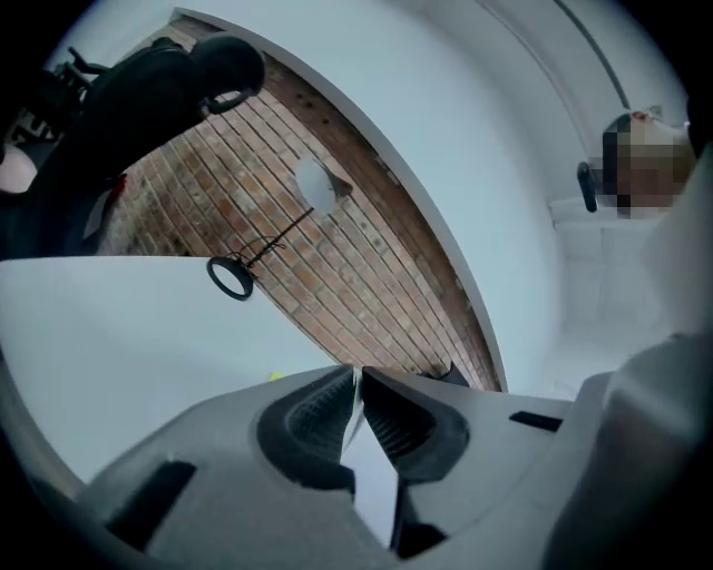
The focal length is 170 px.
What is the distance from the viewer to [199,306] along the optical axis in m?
0.24

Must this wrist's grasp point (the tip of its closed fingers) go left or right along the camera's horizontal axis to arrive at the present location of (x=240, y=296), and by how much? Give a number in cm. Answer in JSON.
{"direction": "left", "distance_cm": 30.4}

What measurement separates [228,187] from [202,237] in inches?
8.27

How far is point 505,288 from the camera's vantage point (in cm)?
75.7

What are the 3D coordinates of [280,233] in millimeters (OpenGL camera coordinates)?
(-273, 184, -563)

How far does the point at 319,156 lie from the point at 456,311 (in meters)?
1.00

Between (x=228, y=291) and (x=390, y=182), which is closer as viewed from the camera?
(x=228, y=291)

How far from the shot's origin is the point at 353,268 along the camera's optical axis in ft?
2.15

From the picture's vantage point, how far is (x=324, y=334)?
0.65 metres

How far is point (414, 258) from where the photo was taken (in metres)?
0.73

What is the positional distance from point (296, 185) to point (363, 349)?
72.0 cm

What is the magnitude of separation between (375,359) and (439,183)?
0.80 m

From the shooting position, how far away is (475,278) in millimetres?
667

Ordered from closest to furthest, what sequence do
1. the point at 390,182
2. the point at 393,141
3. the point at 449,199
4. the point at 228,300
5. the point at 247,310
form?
1. the point at 228,300
2. the point at 247,310
3. the point at 393,141
4. the point at 449,199
5. the point at 390,182

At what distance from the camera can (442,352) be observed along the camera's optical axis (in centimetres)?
85.3

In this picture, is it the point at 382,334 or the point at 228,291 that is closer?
the point at 228,291

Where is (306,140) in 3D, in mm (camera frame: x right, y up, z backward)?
(-195, 572, -535)

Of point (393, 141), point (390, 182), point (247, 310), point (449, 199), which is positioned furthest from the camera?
point (390, 182)

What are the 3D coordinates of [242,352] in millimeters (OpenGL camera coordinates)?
(-215, -130, -270)

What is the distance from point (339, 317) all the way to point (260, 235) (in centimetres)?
43.3

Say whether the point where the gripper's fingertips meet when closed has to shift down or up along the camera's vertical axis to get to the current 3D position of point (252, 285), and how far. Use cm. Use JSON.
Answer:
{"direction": "up", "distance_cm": 4.9}

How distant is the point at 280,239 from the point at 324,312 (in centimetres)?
31.9

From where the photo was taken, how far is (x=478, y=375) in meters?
1.01

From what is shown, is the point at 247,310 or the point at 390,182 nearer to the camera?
the point at 247,310

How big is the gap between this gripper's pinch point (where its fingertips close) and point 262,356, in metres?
0.31

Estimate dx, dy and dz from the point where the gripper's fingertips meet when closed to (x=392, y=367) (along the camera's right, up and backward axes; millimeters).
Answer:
(173, -362, -657)

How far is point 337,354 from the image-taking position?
0.68 metres
